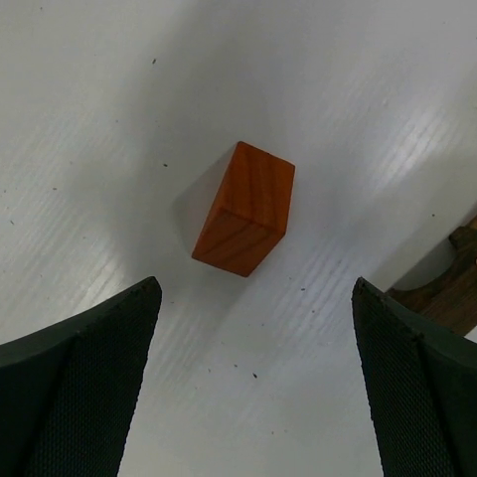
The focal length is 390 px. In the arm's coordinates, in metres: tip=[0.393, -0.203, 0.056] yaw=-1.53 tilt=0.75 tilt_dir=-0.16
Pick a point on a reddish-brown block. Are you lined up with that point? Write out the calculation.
Reddish-brown block: pixel (245, 223)
Going straight down, the gripper lands at: (243, 267)
Gap right in the image ~ -0.001 m
Gap up in the image ~ 0.022 m
Image right, in the arm's axes = (cos(yaw), sin(yaw)) = (cos(-1.53), sin(-1.53)) = (0.041, -0.999)
Image up, in the arm's axes = (-sin(yaw), cos(yaw)) = (0.999, 0.041)
Move = gap right * image right + gap up * image up = -0.001 * (0.041, -0.999) + 0.022 * (0.999, 0.041) = (0.022, 0.002) m
New position = tip + move = (0.393, -0.203) + (0.022, 0.002) = (0.415, -0.201) m
Distance to move = sqrt(0.022**2 + 0.002**2) = 0.022 m
Lined up (within 0.02 m)? 0.022 >= 0.02, so no
